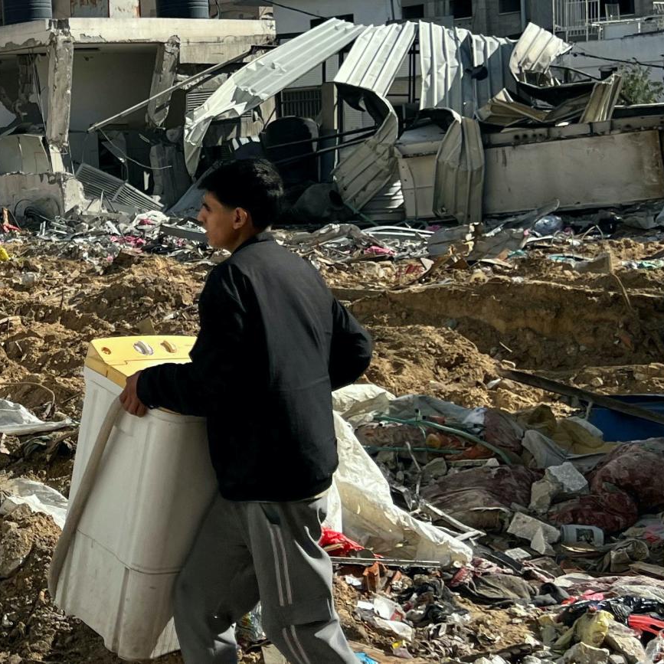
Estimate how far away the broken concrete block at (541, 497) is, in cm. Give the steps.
Edges: (542, 478), (542, 513)
Real span ≈ 15.3 cm
Span in the image = 513 − 478 = 35 px
Focal length ≈ 1170 px
Distance = focal length × real span / span in the image = 1170 × 15.3 / 35 = 511.5 cm
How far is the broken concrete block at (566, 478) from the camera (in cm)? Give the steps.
Edges: (552, 465), (583, 492)
Real span ≈ 18.0 cm
Span in the image = √((583 − 552)² + (492 − 465)²) = 41 px
Distance = focal length × real span / span in the image = 1170 × 18.0 / 41 = 513.7 cm
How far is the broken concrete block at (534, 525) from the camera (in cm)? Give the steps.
Edges: (510, 521), (558, 541)
Real span ≈ 21.3 cm
Span in the image = √((558 − 510)² + (541 − 521)²) = 52 px
Distance = focal length × real span / span in the image = 1170 × 21.3 / 52 = 479.2 cm
